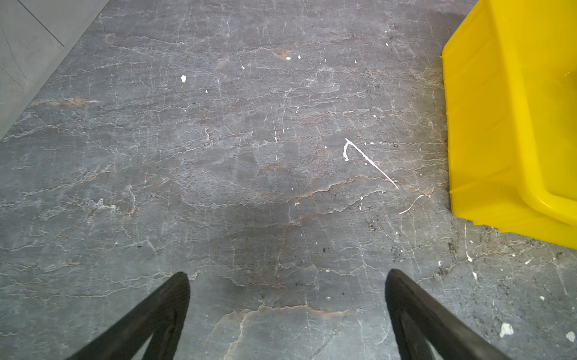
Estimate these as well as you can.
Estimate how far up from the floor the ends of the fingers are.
Roughly 7.9 cm.
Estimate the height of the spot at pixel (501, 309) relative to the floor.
Roughly 0.0 cm.
